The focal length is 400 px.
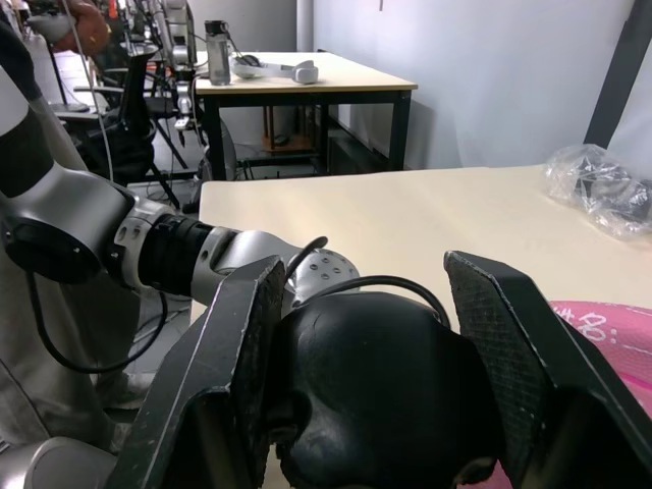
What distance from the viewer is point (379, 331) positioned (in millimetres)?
76

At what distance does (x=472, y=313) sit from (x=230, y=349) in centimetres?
5.2

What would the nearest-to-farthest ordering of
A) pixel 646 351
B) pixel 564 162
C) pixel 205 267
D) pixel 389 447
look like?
1. pixel 389 447
2. pixel 646 351
3. pixel 205 267
4. pixel 564 162

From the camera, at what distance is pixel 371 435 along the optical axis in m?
0.06

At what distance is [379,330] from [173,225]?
243 mm

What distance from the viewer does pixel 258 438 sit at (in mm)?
67

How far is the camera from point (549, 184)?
69.7 centimetres

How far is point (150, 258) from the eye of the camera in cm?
27.7

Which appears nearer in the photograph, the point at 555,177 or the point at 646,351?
the point at 646,351

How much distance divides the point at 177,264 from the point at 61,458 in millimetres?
205

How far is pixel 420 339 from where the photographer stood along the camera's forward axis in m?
0.08

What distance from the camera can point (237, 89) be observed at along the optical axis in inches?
46.84

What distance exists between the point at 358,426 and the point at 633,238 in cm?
65.8

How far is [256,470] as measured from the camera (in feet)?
0.22

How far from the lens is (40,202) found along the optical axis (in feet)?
0.84

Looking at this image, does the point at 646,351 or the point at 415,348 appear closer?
the point at 415,348

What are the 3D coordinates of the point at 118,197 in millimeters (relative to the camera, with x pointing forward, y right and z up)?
(287, -152, 32)

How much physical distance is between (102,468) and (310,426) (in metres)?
0.38

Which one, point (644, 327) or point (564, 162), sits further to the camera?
point (564, 162)

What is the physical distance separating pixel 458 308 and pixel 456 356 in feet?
0.07

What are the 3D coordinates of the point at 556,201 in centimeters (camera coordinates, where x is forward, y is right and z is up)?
(67.4, 39.6, 6.8)

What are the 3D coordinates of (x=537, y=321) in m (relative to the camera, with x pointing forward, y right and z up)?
(0.064, 0.034, -0.013)

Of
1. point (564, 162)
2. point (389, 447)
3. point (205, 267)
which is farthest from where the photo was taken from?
point (564, 162)
